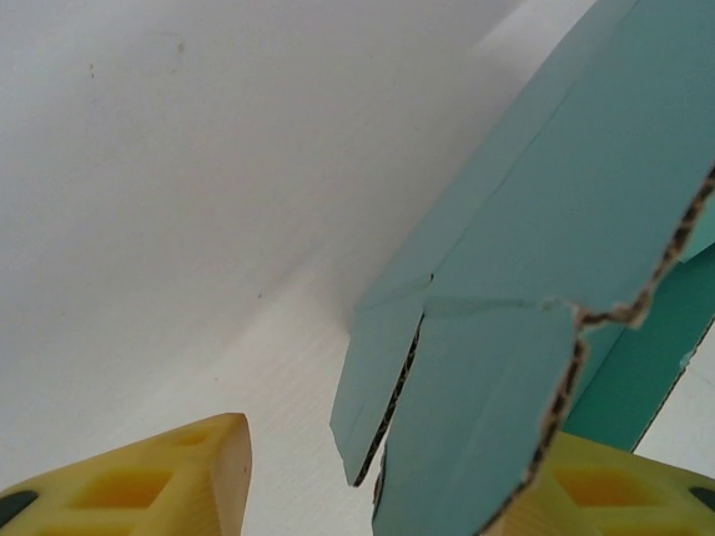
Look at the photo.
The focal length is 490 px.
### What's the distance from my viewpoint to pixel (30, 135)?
I'd say 202 millimeters.

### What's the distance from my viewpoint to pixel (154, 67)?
I'd say 212 millimeters.

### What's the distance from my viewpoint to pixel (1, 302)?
I'd say 194 millimeters.

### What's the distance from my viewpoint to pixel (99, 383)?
I'd say 196 millimeters.

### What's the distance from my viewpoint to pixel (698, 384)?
I'd say 233 millimeters.

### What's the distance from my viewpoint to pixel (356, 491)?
I'd say 204 millimeters.

